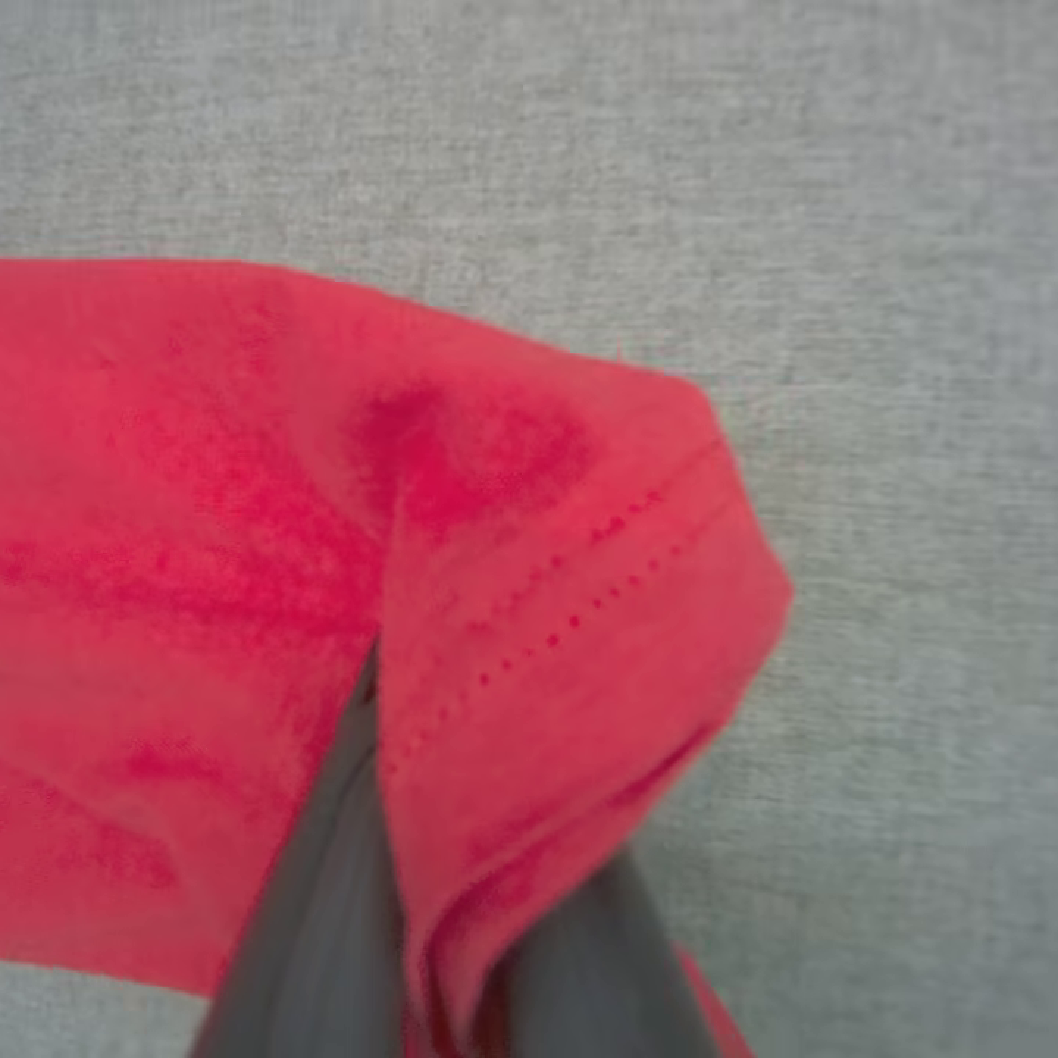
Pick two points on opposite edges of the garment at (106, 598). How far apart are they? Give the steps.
Actual span ≈ 14.0 cm
Endpoints: (42, 962), (166, 261)
Apparent span = √((166 − 42)² + (962 − 261)²) = 712 px
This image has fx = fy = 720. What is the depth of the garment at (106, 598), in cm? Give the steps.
Depth = focal length × actual span ÷ apparent span = 720 × 14.0 ÷ 712 = 14.2 cm
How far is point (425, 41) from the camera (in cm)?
12.8
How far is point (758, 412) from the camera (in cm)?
11.4
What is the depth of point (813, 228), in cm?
11.3
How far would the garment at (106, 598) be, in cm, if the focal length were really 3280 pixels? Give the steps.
Depth = focal length × actual span ÷ apparent span = 3280 × 14.0 ÷ 712 = 64.5 cm
